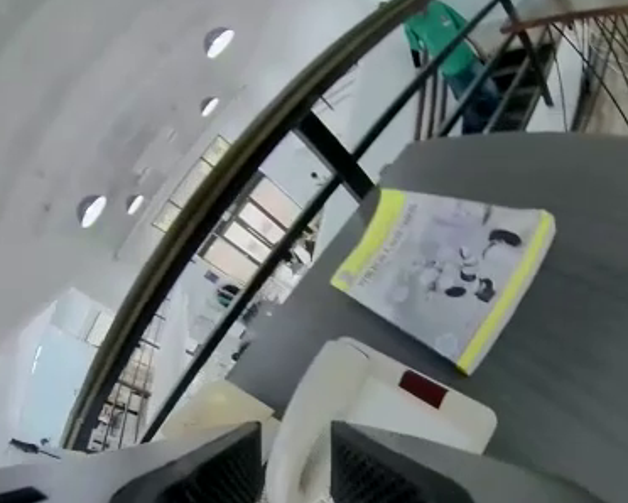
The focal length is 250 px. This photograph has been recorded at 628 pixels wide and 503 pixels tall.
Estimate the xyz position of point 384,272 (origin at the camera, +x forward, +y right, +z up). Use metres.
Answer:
(0.355, 0.099, -0.028)

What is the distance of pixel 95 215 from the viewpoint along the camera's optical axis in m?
2.905

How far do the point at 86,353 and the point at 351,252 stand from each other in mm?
5892

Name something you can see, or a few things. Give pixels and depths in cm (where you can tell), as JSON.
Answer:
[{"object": "white telephone handset", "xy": [309, 385]}, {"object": "yellow-edged booklet", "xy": [448, 265], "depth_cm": 28.5}, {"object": "black railing", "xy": [331, 152], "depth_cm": 63.2}]

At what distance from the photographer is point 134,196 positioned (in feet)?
16.443

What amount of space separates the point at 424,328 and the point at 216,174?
481mm

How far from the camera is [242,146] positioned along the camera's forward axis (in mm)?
526

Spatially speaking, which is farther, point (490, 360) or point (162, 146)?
point (162, 146)

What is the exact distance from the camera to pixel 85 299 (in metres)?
3.691

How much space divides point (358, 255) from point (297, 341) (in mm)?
177

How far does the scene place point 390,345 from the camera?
0.284 metres

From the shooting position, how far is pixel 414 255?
33.3cm

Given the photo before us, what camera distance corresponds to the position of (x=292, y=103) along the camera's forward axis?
21.68 inches

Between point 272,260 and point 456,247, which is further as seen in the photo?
point 272,260

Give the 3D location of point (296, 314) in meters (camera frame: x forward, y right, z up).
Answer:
(0.464, -0.033, -0.118)

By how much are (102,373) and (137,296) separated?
0.233 m

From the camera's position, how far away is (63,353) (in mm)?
3371

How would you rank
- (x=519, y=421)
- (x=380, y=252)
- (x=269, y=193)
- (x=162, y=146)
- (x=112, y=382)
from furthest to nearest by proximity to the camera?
(x=269, y=193)
(x=162, y=146)
(x=112, y=382)
(x=380, y=252)
(x=519, y=421)
